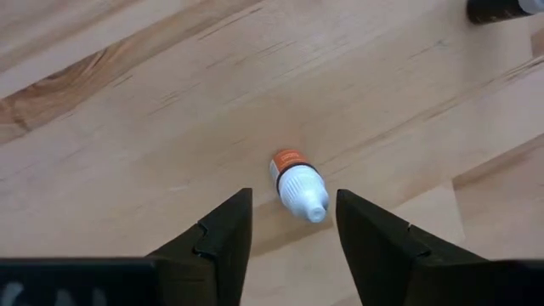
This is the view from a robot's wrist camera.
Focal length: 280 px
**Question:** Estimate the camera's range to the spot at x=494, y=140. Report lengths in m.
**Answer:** about 0.150 m

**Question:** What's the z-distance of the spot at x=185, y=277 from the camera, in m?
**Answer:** about 0.041 m

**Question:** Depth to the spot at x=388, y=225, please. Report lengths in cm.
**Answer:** about 7.5 cm

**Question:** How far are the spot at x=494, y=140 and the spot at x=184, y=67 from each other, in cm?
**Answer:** about 16.5 cm

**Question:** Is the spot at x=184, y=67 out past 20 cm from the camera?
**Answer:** no

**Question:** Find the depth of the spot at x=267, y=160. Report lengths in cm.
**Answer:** about 13.4 cm

